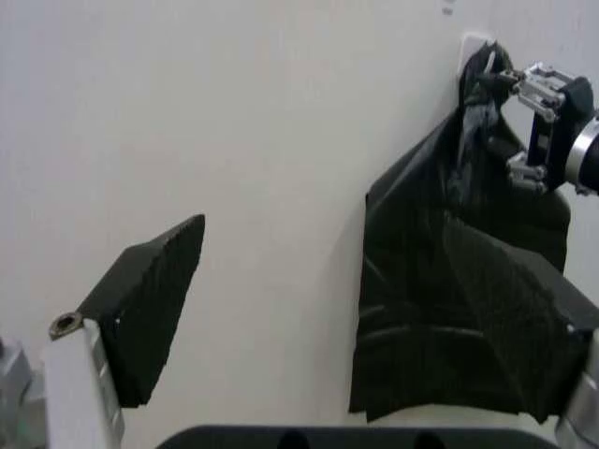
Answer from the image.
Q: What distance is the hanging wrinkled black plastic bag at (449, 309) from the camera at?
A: About 48.1 cm.
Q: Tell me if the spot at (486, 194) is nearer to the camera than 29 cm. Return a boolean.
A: False
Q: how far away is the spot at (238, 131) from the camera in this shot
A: About 43.3 cm.
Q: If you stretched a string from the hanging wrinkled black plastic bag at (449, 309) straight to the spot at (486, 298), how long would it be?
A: About 42.9 cm.
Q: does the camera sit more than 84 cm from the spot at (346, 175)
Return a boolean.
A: False
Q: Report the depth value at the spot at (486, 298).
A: About 9.9 cm.
